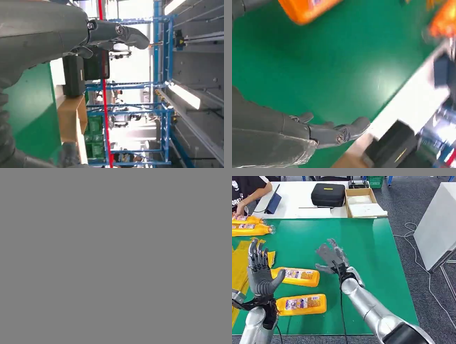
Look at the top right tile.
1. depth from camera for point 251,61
roughly 28.7 cm
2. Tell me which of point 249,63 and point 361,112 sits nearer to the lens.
point 249,63
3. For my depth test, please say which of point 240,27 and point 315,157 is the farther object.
point 315,157
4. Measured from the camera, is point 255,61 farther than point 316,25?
no
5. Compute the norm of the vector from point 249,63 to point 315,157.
roughly 41.4 cm
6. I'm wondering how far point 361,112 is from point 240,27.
roughly 48.4 cm
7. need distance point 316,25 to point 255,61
roughly 15.5 cm
